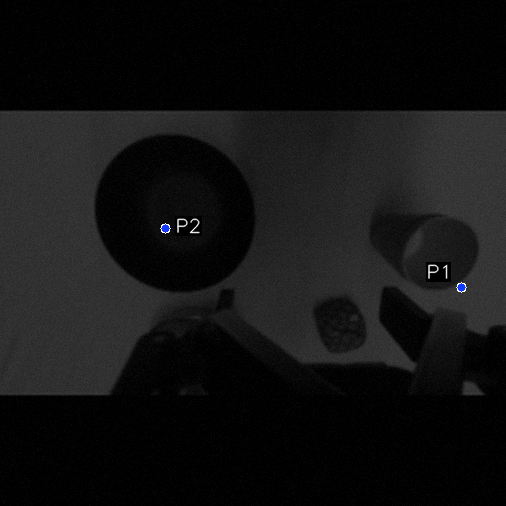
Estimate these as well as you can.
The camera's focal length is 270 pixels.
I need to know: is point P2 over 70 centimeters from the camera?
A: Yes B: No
B
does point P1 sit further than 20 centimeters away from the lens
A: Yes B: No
A
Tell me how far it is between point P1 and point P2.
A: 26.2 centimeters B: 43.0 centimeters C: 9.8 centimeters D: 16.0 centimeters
B
